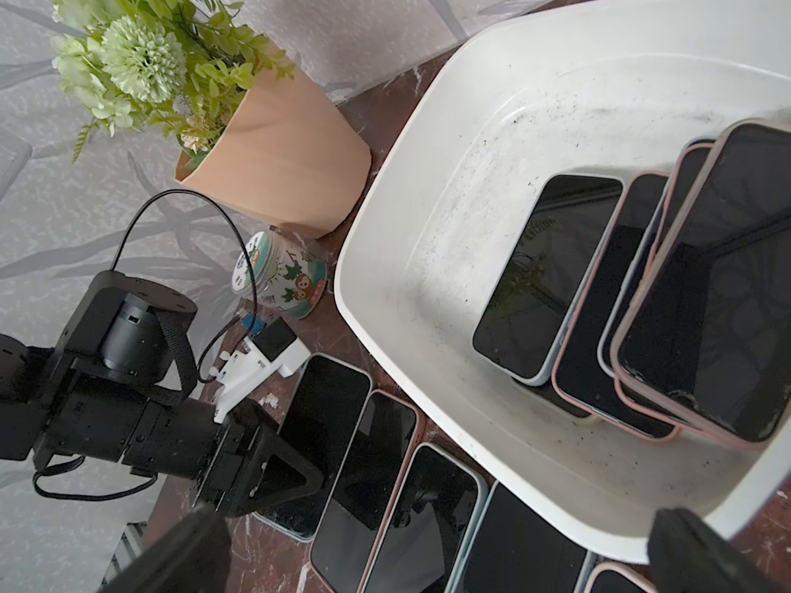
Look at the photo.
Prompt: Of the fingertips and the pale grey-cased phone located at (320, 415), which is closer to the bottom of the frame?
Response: the fingertips

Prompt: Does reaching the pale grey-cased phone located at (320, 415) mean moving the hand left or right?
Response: left

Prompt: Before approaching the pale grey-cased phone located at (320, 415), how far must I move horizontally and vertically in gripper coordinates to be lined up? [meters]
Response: left by 0.125 m; down by 0.248 m

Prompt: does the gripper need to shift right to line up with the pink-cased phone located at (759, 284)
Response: yes

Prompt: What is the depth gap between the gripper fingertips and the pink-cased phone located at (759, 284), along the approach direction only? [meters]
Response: approximately 0.135 m

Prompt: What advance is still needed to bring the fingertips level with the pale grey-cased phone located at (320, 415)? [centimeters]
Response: approximately 29.2 cm

